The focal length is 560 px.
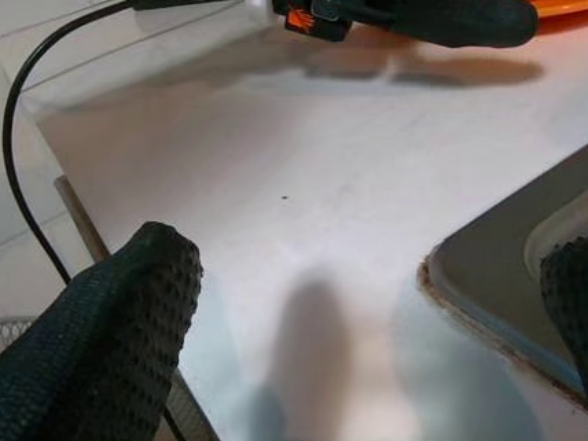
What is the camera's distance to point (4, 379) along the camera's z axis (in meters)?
0.064

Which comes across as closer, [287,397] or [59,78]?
[287,397]

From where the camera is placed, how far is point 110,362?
0.225ft

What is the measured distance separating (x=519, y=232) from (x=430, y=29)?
0.110 m

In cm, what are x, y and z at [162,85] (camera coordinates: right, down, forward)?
(-8.3, -8.5, 35.4)

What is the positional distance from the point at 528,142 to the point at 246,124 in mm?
136

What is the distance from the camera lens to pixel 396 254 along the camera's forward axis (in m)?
0.167

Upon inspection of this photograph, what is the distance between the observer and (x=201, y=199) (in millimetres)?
229

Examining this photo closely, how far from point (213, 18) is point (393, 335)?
389 millimetres

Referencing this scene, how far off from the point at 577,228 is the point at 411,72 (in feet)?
0.465

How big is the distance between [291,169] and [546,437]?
0.476 feet

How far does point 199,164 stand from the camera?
25.5 cm

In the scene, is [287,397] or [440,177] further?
[440,177]

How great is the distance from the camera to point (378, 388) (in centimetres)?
13.2

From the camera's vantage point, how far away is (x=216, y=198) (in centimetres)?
22.7

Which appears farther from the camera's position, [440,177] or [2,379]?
[440,177]

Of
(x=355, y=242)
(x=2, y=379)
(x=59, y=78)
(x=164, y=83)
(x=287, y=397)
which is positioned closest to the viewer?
(x=2, y=379)

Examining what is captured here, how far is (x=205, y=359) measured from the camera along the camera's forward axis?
158mm

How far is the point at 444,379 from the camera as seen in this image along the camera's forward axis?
0.415ft

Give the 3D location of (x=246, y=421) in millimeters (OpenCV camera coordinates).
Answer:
(-12, 49, 137)

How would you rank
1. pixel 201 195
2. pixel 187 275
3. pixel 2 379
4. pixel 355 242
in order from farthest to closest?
1. pixel 201 195
2. pixel 355 242
3. pixel 187 275
4. pixel 2 379

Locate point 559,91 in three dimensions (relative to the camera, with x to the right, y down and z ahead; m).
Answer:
(0.109, -0.053, 0.216)
